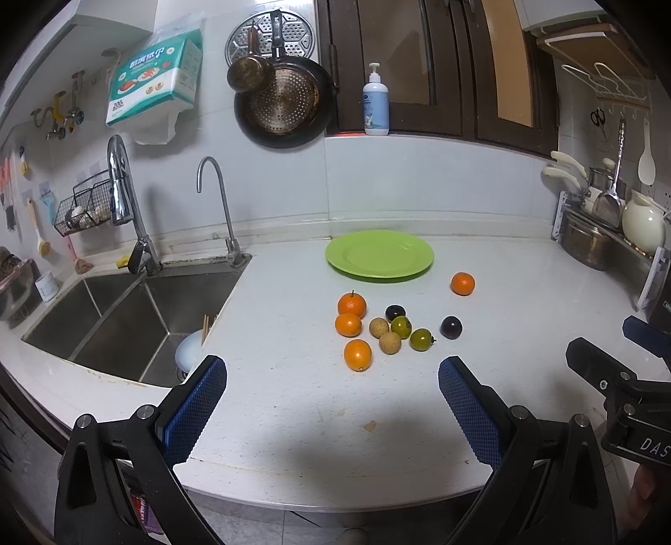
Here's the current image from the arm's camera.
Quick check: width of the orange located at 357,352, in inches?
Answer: 1.2 in
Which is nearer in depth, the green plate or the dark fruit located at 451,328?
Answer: the dark fruit
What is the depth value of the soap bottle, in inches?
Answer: 17.8 in
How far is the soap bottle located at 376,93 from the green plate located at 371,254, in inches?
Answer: 14.5 in
